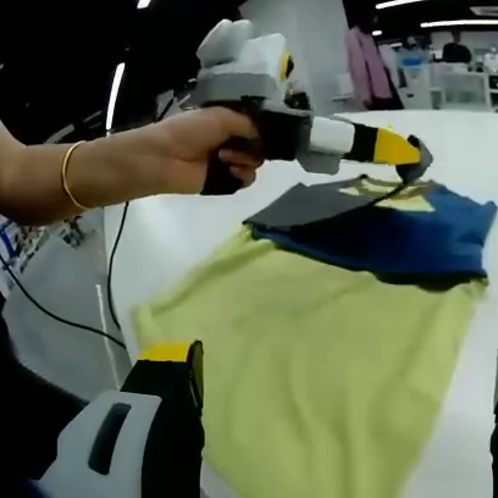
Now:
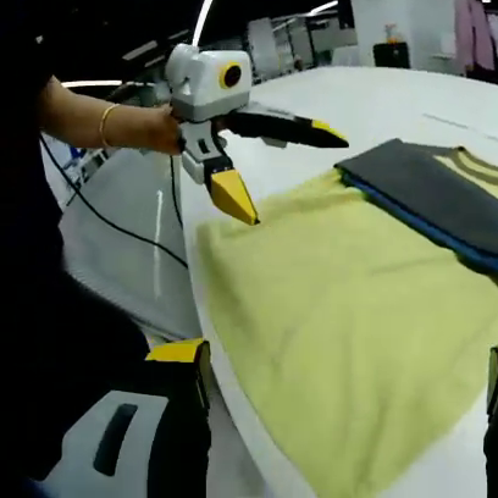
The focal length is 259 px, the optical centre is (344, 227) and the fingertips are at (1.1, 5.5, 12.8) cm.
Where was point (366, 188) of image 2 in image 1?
[276, 237]
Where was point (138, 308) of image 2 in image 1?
[86, 393]
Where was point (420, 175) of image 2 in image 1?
[327, 210]
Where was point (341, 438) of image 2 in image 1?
[311, 482]
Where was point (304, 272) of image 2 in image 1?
[232, 331]
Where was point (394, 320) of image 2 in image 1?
[329, 353]
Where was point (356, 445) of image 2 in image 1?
[330, 484]
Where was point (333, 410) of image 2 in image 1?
[294, 455]
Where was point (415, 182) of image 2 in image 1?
[323, 218]
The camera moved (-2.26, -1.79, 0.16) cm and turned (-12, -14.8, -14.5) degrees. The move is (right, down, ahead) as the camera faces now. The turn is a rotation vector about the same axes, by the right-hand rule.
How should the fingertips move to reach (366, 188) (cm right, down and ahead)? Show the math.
In image 1: (276, 237)
Lens distortion: too large to triangulate
Depth ≈ 33.5 cm
Right of the camera = (x - centre x) · depth / focal length = (366 - 344) · 33.5 / 259 = 2.8 cm
Down from the camera = (y - centre y) · depth / focal length = (188 - 227) · 33.5 / 259 = -5.0 cm
From the fingertips = (right, down, depth) - fingertips = (2.8, -5.0, 33.5) - (1.1, 5.5, 12.8) = (1.7, -10.5, 20.7) cm
Between the fingers? no
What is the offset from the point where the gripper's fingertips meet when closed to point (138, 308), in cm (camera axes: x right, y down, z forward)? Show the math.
In image 1: (86, 393)
Lens distortion: too large to triangulate
Depth ≈ 17.3 cm
Right of the camera ≈ -18.8 cm
Down from the camera ≈ 7.4 cm
From the fingertips = (right, down, depth) - fingertips = (-18.8, 7.4, 17.3) - (1.1, 5.5, 12.8) = (-19.9, 1.9, 4.5) cm
Between the fingers? no
